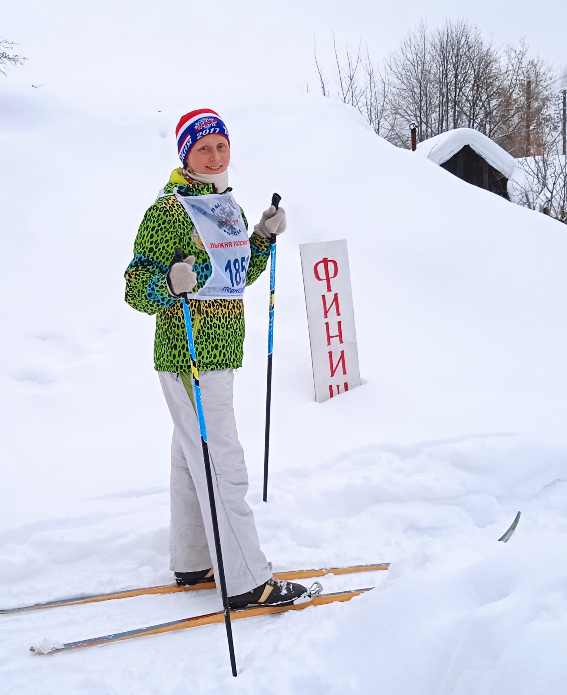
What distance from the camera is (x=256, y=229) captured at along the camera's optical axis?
255 centimetres

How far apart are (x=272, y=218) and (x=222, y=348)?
2.11 feet

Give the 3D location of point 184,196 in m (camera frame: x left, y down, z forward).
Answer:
(0.36, -0.56, 2.17)

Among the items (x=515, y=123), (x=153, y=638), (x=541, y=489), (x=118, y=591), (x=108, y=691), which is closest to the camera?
(x=108, y=691)

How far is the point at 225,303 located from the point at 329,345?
1944 mm

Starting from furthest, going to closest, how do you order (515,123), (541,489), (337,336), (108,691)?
(515,123)
(337,336)
(541,489)
(108,691)

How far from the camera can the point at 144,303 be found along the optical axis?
209 centimetres

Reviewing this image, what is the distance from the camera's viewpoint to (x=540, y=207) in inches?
535

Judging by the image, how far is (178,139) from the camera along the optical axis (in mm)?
2284

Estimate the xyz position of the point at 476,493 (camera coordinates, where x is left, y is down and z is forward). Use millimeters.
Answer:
(-991, 750, 3025)

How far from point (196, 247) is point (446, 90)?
29012mm

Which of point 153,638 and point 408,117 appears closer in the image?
point 153,638

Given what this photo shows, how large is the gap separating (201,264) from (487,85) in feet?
94.9

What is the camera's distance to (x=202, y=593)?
238 centimetres

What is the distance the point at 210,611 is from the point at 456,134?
13434 millimetres

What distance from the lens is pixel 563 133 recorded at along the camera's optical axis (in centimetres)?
2271

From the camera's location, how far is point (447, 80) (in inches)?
1082

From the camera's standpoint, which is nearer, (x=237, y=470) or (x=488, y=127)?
(x=237, y=470)

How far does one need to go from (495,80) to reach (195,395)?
96.2ft

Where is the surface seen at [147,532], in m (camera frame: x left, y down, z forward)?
(0.63, 0.86, 2.75)

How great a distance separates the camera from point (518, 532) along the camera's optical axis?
2.72 m

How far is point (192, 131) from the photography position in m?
2.17
